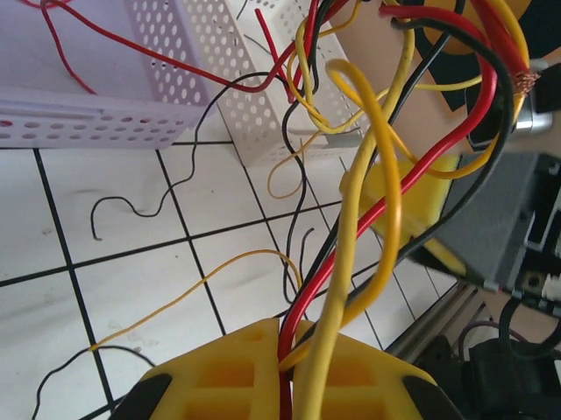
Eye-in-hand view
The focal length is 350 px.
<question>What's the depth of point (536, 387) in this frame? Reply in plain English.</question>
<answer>From the viewpoint of this photo, point (536, 387) is 33.5cm away.</answer>
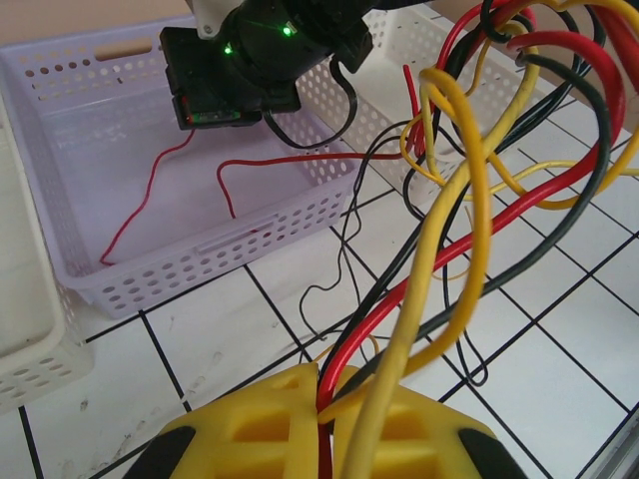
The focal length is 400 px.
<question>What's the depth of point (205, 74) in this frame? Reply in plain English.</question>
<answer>From the viewpoint of this photo, point (205, 74) is 28.0cm away.</answer>
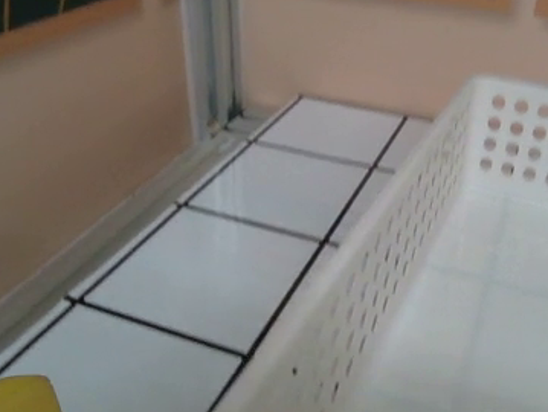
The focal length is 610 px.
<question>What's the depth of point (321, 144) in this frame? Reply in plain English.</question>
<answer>From the viewpoint of this photo, point (321, 144) is 47.2cm away.</answer>
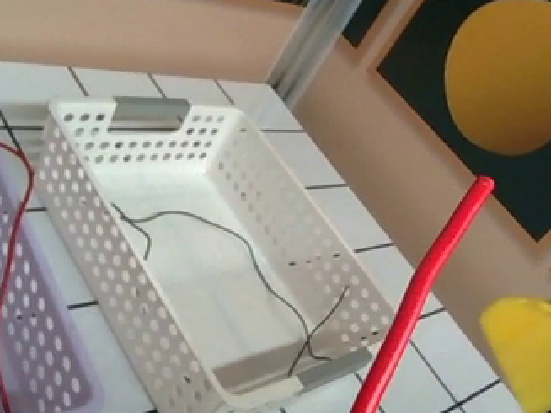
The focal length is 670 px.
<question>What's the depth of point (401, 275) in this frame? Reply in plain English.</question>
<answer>From the viewpoint of this photo, point (401, 275) is 76.0cm away.</answer>
